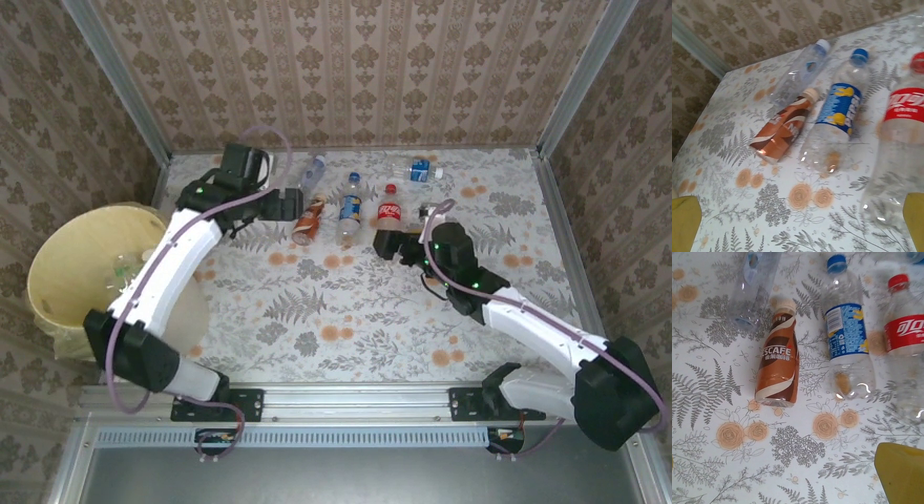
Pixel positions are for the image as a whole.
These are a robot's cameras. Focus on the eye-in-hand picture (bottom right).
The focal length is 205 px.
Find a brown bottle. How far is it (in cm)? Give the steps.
Position in the image: (778, 359)
Edges: (762, 355), (798, 358)
Span in pixels = sqrt((798 - 762)^2 + (358 - 355)^2) = 36 px
Physical span: about 5.1 cm
Distance from the camera = focal length * physical span / span in pixels = 205 * 5.1 / 36 = 29.0 cm
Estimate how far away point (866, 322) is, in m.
0.359
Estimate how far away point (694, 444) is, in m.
0.297
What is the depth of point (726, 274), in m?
0.348
